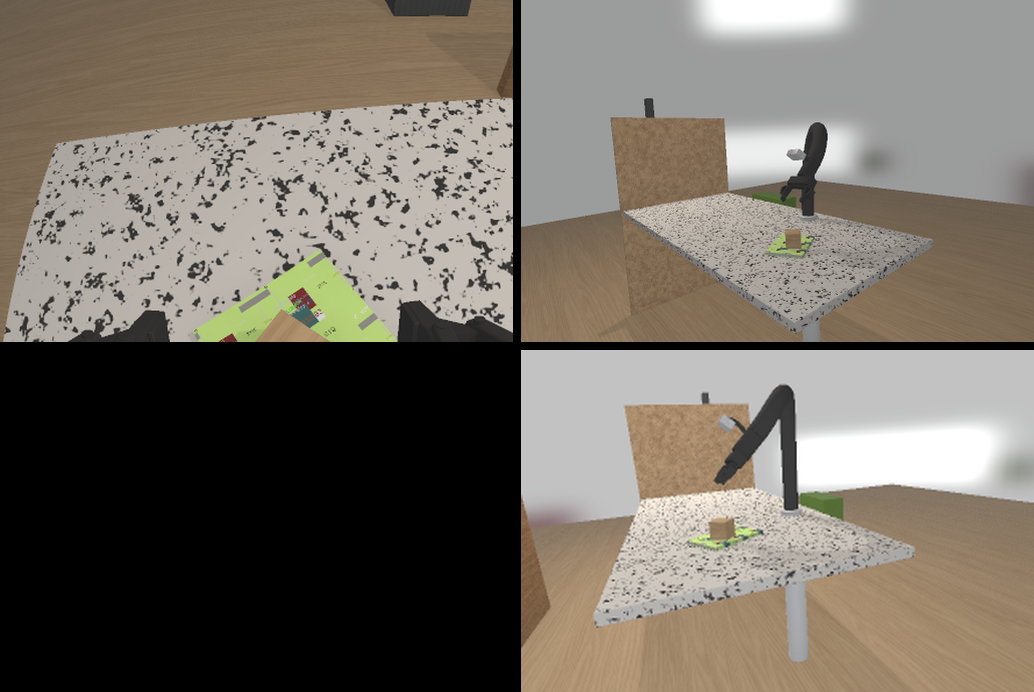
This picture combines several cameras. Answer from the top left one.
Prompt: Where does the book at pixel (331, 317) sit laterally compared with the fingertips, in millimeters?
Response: Roughly 43 millimeters to the right for the book at pixel (331, 317).

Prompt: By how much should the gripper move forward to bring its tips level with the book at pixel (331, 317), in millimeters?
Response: The book at pixel (331, 317): 151 millimeters.

